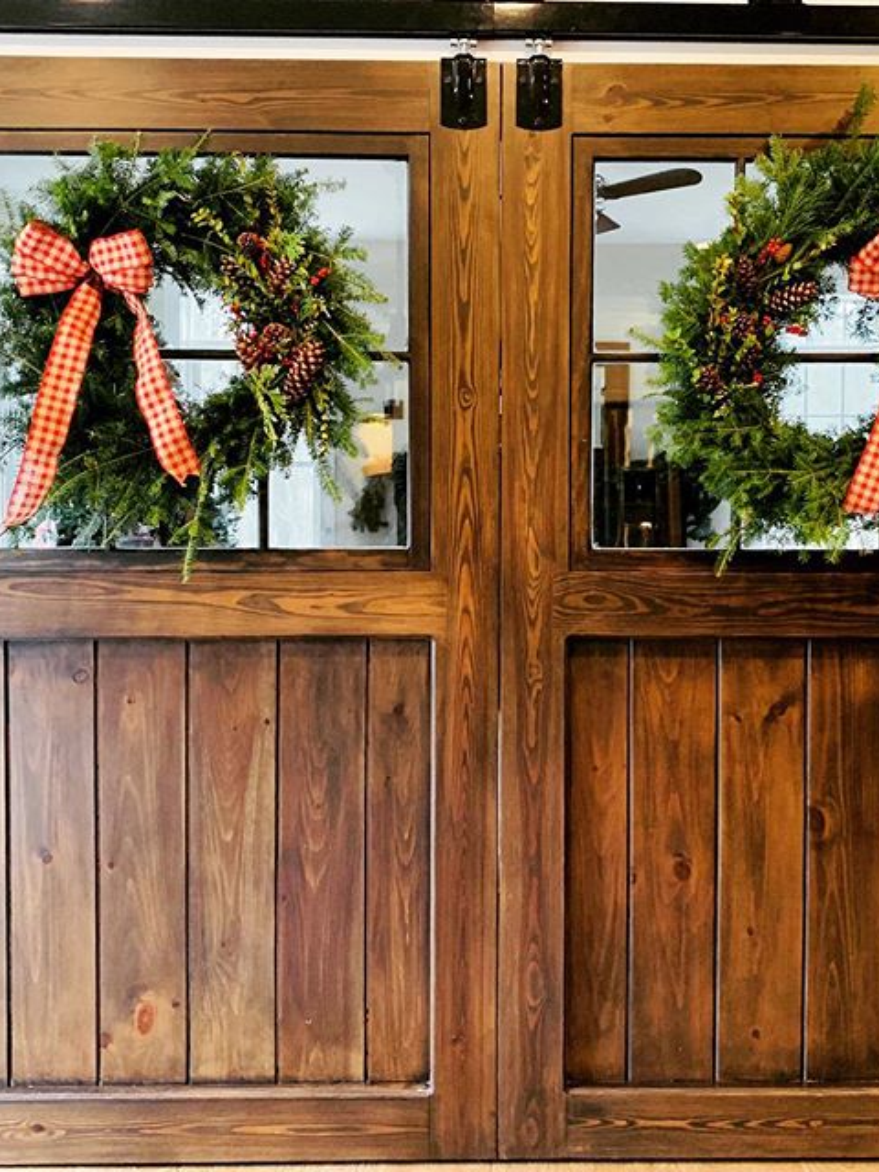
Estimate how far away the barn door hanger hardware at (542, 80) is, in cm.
255.5
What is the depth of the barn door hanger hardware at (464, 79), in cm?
255.3
